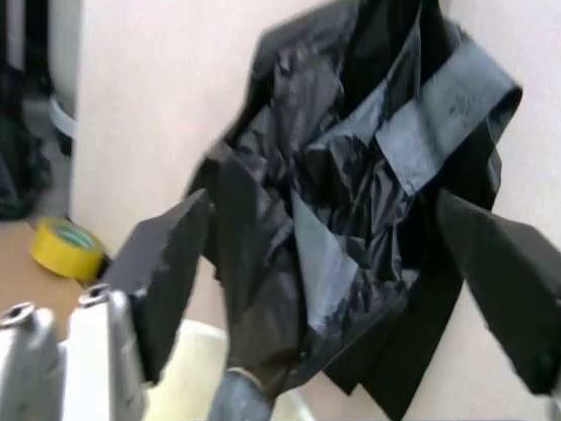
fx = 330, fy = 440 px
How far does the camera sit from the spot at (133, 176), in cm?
66.3 cm.

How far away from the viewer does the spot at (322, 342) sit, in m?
0.289 m.

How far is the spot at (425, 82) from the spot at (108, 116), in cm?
61.9 cm.

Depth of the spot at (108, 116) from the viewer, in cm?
68.2 cm.

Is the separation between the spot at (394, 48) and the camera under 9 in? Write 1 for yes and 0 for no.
0

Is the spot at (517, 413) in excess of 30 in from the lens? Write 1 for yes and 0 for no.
0

